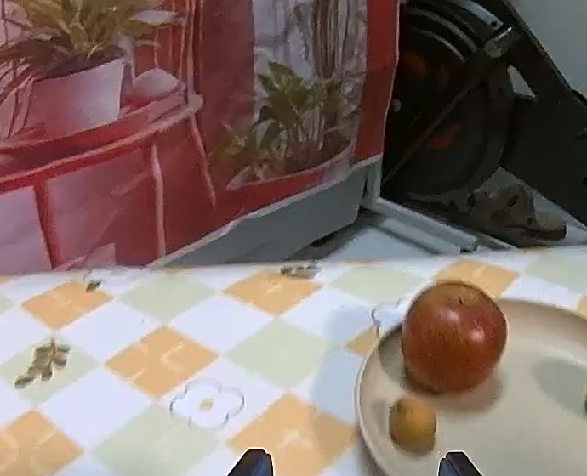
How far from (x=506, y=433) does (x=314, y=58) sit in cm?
92.3

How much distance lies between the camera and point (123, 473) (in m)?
0.321

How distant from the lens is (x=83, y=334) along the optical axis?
0.427m

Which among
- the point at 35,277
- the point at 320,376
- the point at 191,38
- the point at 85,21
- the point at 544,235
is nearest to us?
the point at 320,376

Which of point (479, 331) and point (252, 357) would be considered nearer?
point (479, 331)

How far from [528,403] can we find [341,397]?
11.4 centimetres

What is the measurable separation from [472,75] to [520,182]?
0.954 ft

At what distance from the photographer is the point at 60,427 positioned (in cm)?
35.1

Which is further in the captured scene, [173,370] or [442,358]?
[173,370]

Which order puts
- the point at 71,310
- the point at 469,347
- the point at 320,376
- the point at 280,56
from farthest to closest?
the point at 280,56 > the point at 71,310 > the point at 320,376 > the point at 469,347

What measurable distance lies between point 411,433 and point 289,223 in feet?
3.151

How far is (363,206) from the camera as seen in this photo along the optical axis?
1.500 metres

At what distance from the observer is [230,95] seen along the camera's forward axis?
1.034m

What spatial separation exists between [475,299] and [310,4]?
33.82 inches

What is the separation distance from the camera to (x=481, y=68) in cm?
125.5

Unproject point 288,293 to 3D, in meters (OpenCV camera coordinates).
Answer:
(-0.004, 0.041, 0.471)

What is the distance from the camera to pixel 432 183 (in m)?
1.479

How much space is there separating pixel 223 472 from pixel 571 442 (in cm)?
19.8

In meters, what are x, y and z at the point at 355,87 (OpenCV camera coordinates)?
(0.119, -0.303, 1.253)

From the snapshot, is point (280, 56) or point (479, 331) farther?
point (280, 56)

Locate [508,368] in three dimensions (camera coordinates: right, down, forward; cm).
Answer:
(13.6, 8.1, 38.2)

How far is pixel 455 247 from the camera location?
1.379 metres

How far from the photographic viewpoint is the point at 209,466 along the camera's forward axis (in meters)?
0.327
